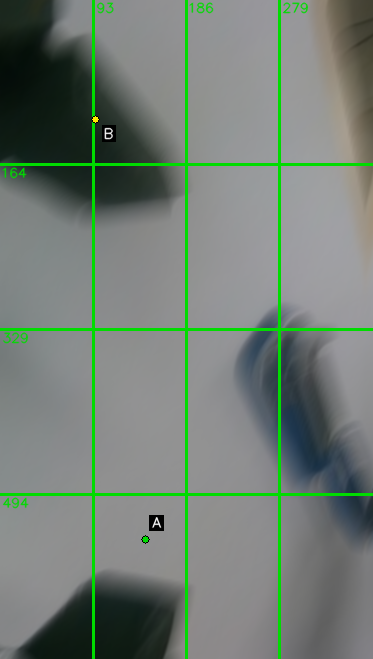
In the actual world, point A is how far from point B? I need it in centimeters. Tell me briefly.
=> It's about 19.6 cm.
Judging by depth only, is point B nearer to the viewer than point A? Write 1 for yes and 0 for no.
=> 1
